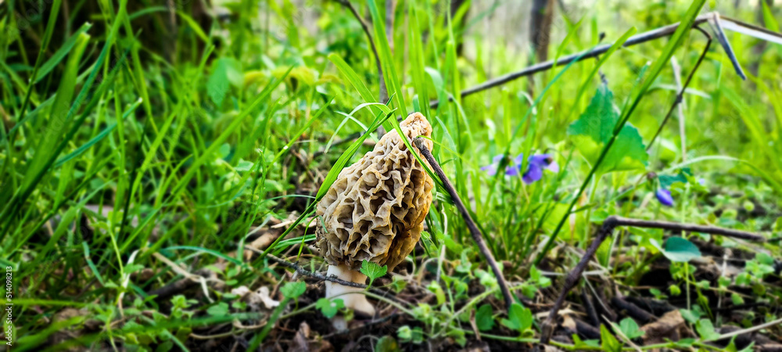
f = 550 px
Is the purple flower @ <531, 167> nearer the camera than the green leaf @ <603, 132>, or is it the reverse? The green leaf, it seems.
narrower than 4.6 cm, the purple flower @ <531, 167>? yes
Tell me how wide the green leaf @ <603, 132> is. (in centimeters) Around 4.2 cm across.
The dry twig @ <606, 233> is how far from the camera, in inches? It's 10.1 in away.
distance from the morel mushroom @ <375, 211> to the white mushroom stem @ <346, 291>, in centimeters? About 6.6 cm.
